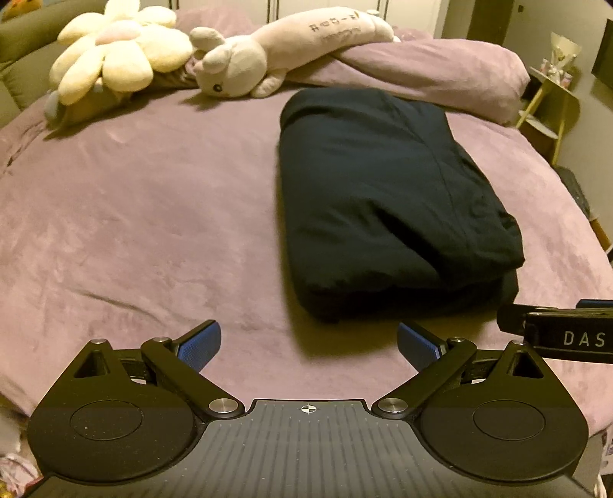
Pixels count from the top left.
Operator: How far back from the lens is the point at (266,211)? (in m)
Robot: 0.367 metres
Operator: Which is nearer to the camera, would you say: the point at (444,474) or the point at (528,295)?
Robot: the point at (444,474)
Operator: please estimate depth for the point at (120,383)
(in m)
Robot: 0.061 metres
